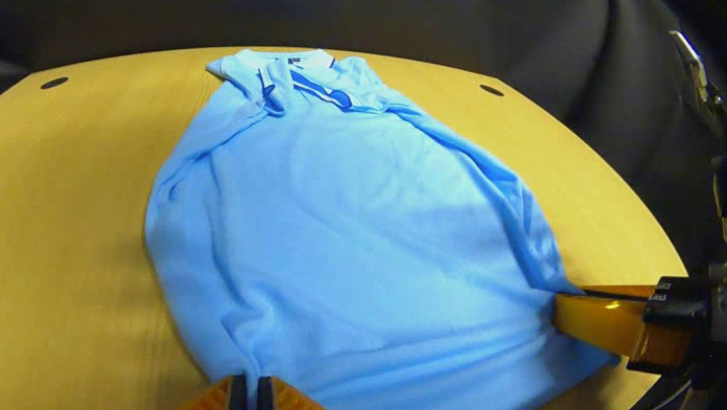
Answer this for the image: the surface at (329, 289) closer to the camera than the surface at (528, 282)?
Yes
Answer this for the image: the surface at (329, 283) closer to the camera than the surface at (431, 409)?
No
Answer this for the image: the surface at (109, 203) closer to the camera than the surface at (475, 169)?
Yes
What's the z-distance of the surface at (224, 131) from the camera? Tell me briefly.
Maybe 11.2 inches.
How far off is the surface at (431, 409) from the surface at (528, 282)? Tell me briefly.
About 5.1 inches apart.
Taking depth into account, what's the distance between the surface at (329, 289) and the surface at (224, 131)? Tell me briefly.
Approximately 7.7 inches.
